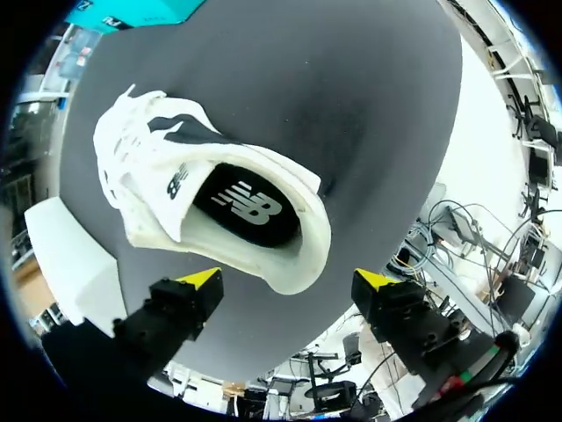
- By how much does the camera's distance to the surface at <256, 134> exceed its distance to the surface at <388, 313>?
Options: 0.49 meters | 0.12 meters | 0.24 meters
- 0.12 meters
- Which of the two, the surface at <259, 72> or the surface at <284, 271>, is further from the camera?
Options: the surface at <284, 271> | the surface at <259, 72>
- the surface at <259, 72>
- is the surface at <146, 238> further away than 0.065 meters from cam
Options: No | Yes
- Yes
